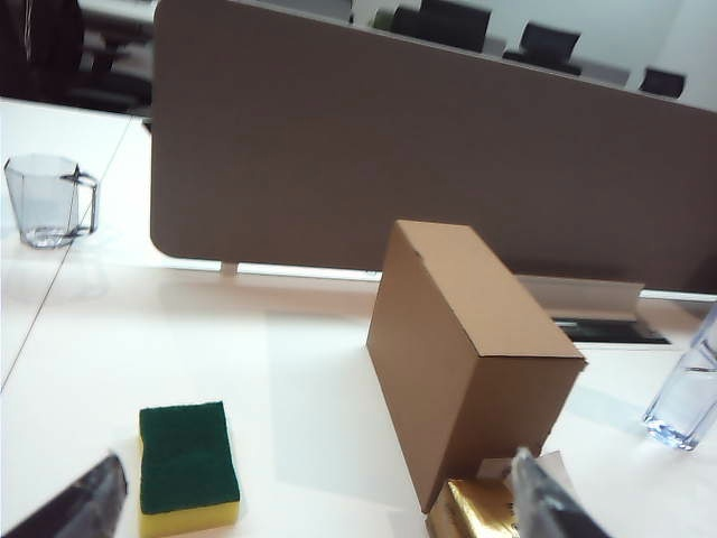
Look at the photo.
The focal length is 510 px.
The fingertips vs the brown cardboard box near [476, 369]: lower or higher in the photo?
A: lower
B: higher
A
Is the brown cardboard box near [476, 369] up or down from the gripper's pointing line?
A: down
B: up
A
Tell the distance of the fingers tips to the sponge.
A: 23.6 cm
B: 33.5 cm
B
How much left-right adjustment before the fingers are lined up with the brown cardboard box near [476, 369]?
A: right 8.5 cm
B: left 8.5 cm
A
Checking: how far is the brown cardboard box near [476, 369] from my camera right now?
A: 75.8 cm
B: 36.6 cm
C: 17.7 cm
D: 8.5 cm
B
